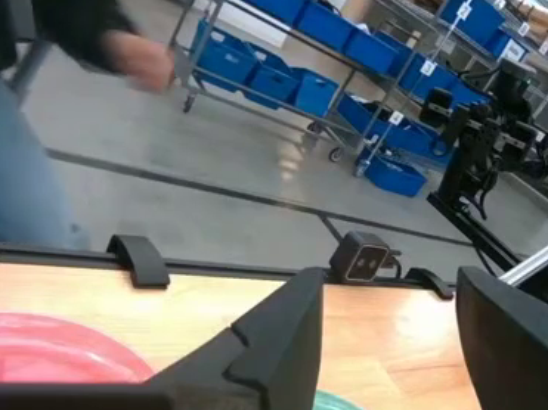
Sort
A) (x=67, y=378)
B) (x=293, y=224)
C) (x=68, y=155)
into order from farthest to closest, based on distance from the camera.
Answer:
(x=293, y=224), (x=68, y=155), (x=67, y=378)

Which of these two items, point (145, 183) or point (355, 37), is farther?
point (355, 37)

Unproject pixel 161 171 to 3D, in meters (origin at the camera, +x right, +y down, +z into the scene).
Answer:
(-0.427, -0.130, 1.937)

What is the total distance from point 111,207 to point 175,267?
1255 mm

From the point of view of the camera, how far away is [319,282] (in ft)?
0.312

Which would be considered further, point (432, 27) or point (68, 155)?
point (432, 27)

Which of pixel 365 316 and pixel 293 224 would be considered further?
pixel 293 224

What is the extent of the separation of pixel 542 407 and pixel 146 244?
1.176ft

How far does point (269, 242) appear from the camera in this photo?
1.854 metres

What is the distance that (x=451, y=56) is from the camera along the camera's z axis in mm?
2906

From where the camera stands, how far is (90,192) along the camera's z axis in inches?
63.58

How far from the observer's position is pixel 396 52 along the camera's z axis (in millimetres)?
2796

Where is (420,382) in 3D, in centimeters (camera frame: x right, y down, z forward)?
(13.4, 16.3, 42.2)

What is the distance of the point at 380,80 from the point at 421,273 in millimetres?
2564

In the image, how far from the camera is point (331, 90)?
9.386ft

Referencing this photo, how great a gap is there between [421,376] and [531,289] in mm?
409

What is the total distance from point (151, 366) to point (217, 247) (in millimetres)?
1357

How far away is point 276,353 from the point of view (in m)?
0.066

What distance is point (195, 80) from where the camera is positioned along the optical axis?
268.7 cm

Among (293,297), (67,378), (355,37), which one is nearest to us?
(293,297)

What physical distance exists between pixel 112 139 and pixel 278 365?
2.040 meters

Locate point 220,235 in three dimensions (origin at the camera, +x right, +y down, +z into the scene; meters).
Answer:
(-0.182, 0.108, 1.743)

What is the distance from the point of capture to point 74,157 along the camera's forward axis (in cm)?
175.8
